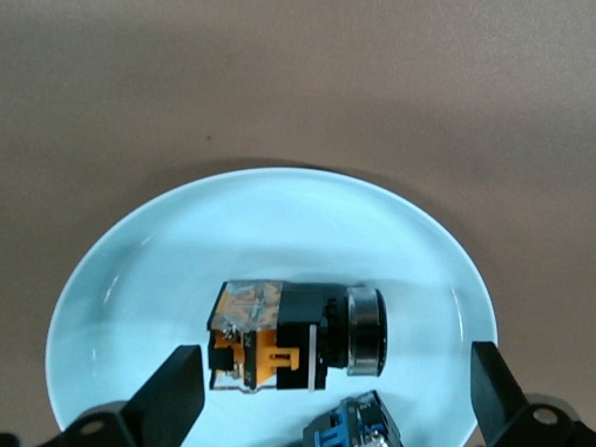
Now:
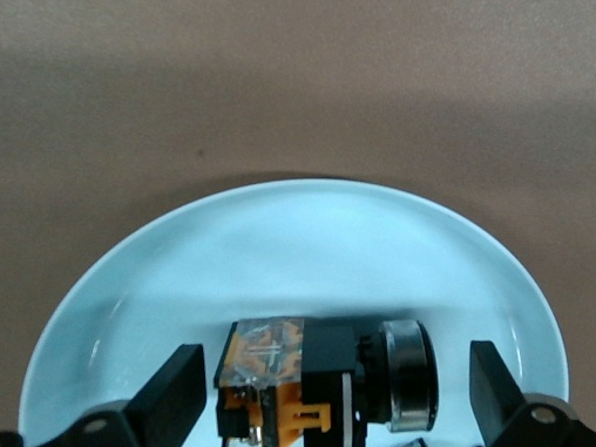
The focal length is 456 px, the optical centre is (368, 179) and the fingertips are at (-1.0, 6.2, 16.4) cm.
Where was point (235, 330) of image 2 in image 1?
[225, 288]
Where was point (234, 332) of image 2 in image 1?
[224, 290]
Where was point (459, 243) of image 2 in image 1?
[417, 230]
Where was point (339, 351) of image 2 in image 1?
[309, 309]
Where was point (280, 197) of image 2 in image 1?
[272, 181]
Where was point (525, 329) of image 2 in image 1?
[465, 304]
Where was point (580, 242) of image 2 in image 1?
[519, 237]
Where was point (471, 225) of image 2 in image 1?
[428, 218]
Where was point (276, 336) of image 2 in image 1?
[258, 294]
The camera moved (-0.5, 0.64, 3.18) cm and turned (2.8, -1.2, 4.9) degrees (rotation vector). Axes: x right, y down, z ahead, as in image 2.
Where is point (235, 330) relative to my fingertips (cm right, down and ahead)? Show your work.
Same point in image 1: (225, 288)
Lens distortion: small
With the camera's turn undone = (225, 288) rotated by (-2.8, 1.2, -4.9) degrees = (244, 323)
Parallax in x = 244 - 235 = 9 px, too small to triangulate
Depth ≈ 15.7 cm
Right of the camera = (x - centre x) × depth / focal length = (235 - 368) × 15.7 / 456 = -4.6 cm
Down from the camera = (y - centre y) × depth / focal length = (330 - 179) × 15.7 / 456 = 5.2 cm
Offset = (right, down, depth) - fingertips = (-4.6, 5.2, 15.7) - (-1.0, 6.2, 16.4) = (-3.6, -1.0, -0.7) cm
Between the fingers? maybe
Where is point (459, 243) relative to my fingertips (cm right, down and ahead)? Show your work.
Same point in image 1: (417, 230)
Lens distortion: small
With the camera's turn undone = (417, 230) rotated by (-2.8, 1.2, -4.9) degrees = (432, 248)
Parallax in x = 432 - 459 = -27 px
Pixels from centre = 432 - 368 = 64 px
Depth = (focal length × move right - pixels from centre × move ahead) / parallax = (456 × (-0.5) - 64 × 3.18) / (-27) = (-228 - 203.52) / (-27) = -431.52 / (-27) = 16.0 cm
Right of the camera = (x - centre x) × depth / focal length = (459 - 368) × 16.0 / 456 = 3.2 cm
Down from the camera = (y - centre y) × depth / focal length = (243 - 179) × 16.0 / 456 = 2.2 cm
Offset = (right, down, depth) - fingertips = (3.2, 2.2, 16.0) - (-1.0, 6.2, 16.4) = (4.2, -4.0, -0.4) cm
Between the fingers? no
